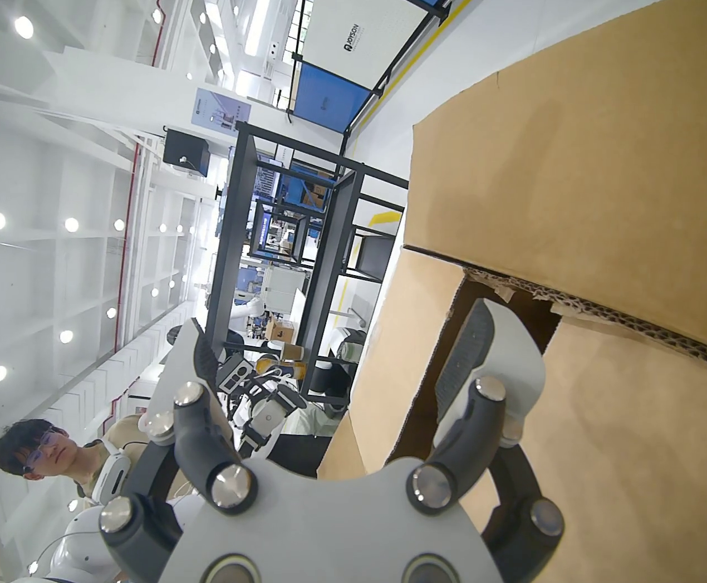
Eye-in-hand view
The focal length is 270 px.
1. The box @ (553, 192) vs the point at (374, 64): is the first one nearer the camera? Return a boolean.
true
2. From where the camera sits, does the point at (465, 303) lie nearer than the point at (467, 543)? Return a boolean.
false
3. Depth check: is the point at (473, 411) in front of the point at (629, 401) from the camera's point of view? Return a boolean.
true
4. delta depth the point at (317, 136) vs the point at (342, 23)? Reply in plain English.
My estimate is 1454 mm.
5. What's the 3D distance the box @ (553, 192) to the point at (467, 543)? Reply in plain English.
Just about 151 mm.
6. Let me check the distance from the point at (342, 23) to the point at (473, 411). Reply in plain English.
I'd say 3357 mm.
